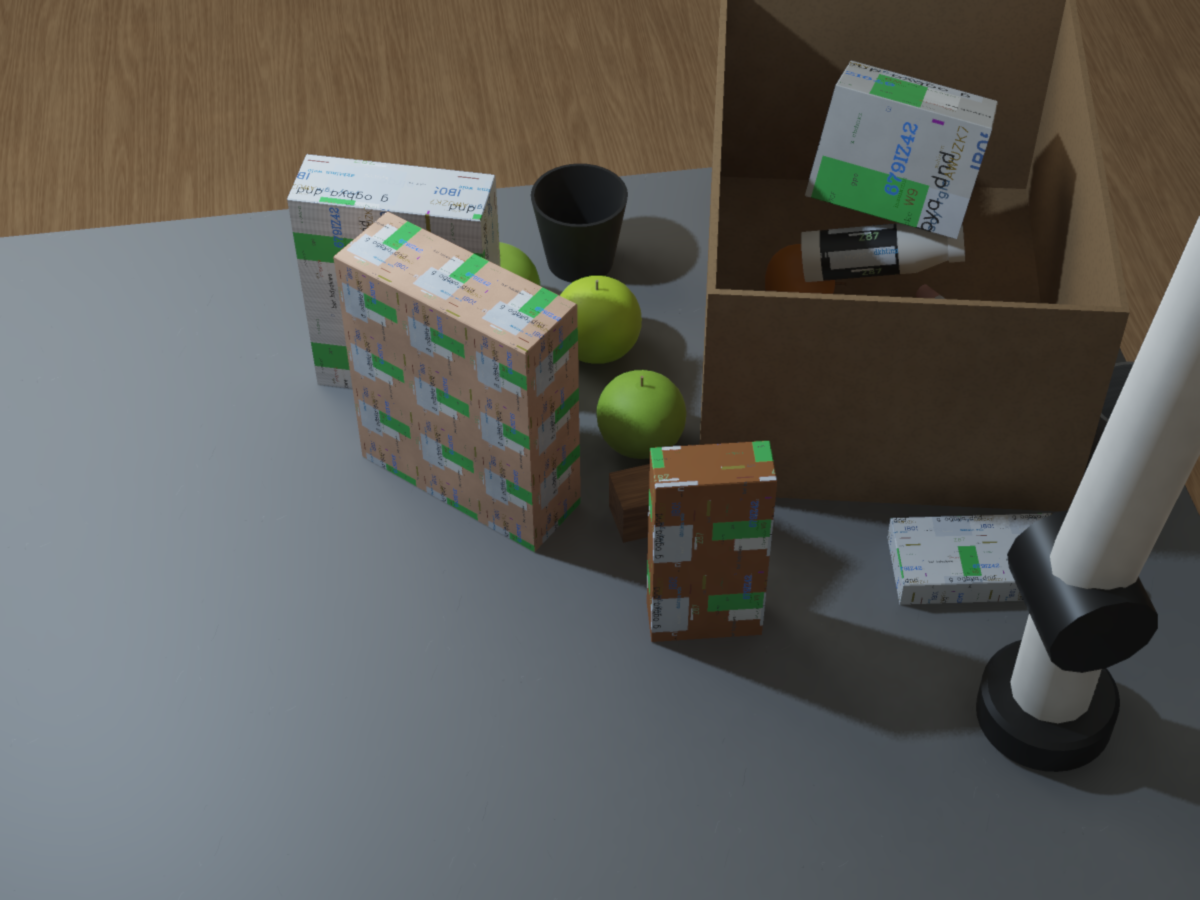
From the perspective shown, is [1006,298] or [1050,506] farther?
[1006,298]

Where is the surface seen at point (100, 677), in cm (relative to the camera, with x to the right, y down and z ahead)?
(-37.1, 16.9, 140.0)

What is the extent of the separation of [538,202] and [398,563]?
0.38 metres

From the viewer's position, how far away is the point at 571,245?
5.388 feet

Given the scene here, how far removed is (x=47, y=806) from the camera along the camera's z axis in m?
1.33

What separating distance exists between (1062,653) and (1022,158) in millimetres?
649

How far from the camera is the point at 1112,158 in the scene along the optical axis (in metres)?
2.81

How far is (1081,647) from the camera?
1.24 meters

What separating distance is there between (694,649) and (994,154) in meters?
0.61

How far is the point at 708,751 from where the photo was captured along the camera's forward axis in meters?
1.35

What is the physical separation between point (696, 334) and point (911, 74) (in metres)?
0.31

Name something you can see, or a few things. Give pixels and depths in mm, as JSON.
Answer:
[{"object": "block", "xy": [630, 501], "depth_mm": 1461}]

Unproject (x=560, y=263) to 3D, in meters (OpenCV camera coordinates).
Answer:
(-0.035, -0.165, 1.670)

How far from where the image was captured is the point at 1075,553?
1.21 m

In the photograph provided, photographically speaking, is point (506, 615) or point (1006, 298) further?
point (1006, 298)

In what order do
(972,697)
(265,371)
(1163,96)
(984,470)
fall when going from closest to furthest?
1. (972,697)
2. (984,470)
3. (265,371)
4. (1163,96)

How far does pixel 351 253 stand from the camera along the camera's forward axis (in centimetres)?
138.6

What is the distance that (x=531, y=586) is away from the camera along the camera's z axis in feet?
4.78
